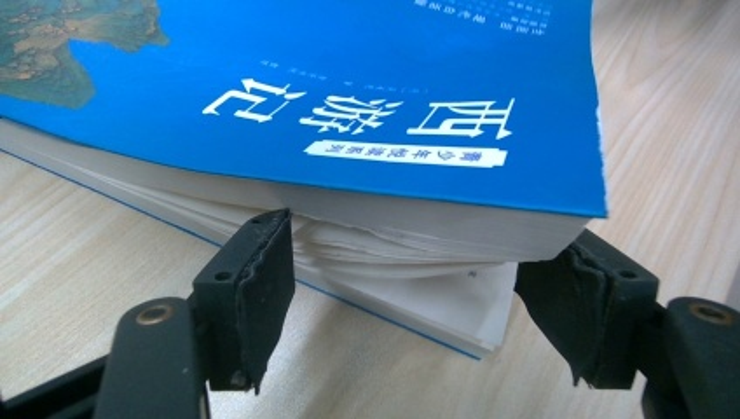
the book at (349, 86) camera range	117 mm
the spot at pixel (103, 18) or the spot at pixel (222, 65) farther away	the spot at pixel (103, 18)
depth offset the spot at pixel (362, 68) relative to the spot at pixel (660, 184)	-41 mm
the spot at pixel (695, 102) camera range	188 mm
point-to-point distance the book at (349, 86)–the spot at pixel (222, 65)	46 mm
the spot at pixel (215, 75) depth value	122 mm
